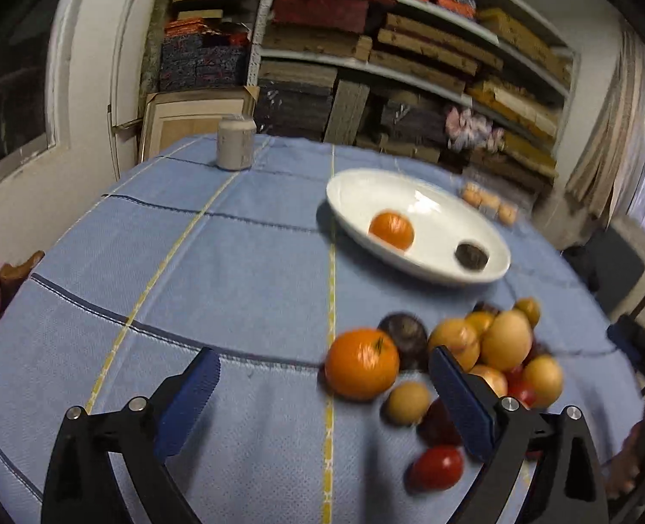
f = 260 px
> Is the large orange @ 362,364 at less than 80 mm from the camera? (yes/no)
No.
> Tell me by how much pixel 278,192 is farther from the camera than pixel 500,328. Measure in millimeters. Digits only.
208
> Is pixel 545,268 nearer than 900 mm to the camera or not? (yes/no)
Yes.
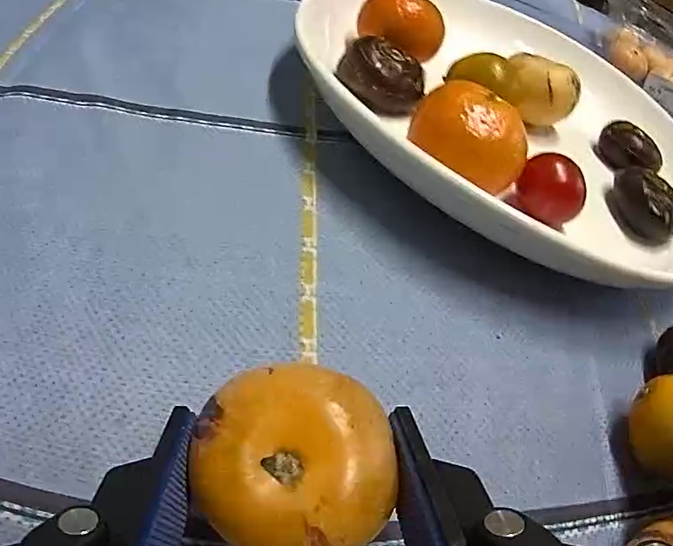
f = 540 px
> Is the yellow-orange fruit @ 292,464 at less than 60 mm from the camera? (yes/no)
No.
> Is pixel 104,87 nearer than 100 mm to the camera or not? (yes/no)
No.
